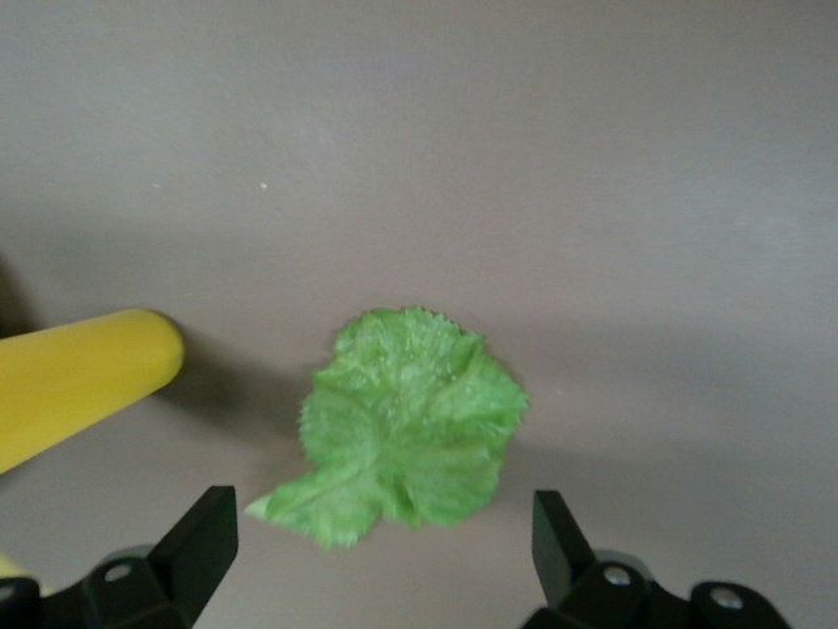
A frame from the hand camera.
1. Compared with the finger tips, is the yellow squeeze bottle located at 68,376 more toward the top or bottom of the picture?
Top.
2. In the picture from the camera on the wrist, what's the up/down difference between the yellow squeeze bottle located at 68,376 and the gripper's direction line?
Up 3.1 cm.
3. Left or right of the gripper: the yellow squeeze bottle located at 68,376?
Left.
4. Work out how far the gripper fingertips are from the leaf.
11.3 cm.
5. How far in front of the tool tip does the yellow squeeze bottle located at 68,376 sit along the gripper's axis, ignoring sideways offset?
4.4 cm.
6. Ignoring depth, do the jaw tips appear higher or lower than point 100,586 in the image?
Higher.
